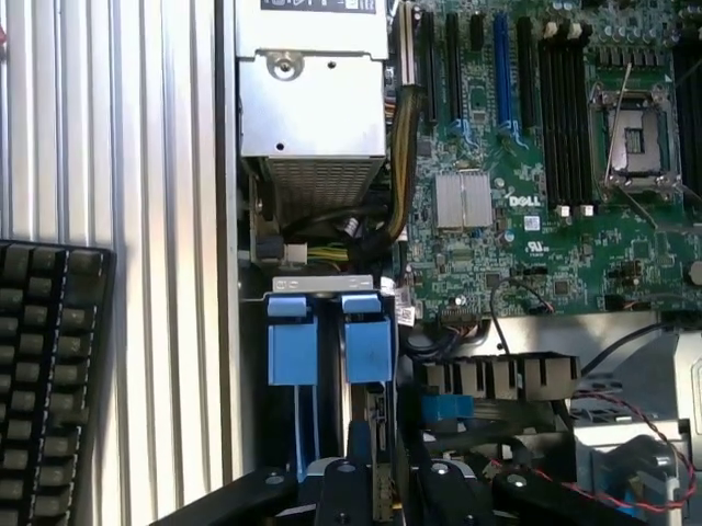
Q1. Tell me the distance from the camera to the spot at <129, 318>. (Unit: inches)
A1. 13.0 inches

Q2. The spot at <574, 501> and the spot at <455, 429>: how much farther off is the second one in inches?
A2. 6.3 inches

Q3. Give the depth of the spot at <31, 192> relative to the camera. (Unit: inches)
A3. 12.8 inches

